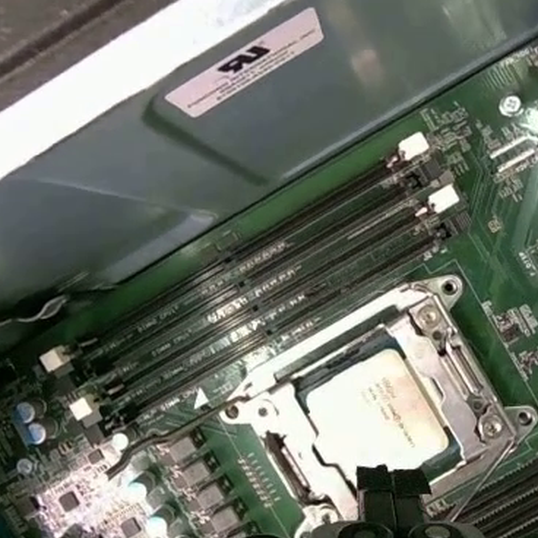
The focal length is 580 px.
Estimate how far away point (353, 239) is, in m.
0.212
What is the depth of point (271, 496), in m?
0.219
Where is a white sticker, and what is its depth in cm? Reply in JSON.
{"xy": [300, 34], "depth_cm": 10.5}
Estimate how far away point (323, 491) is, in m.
0.211
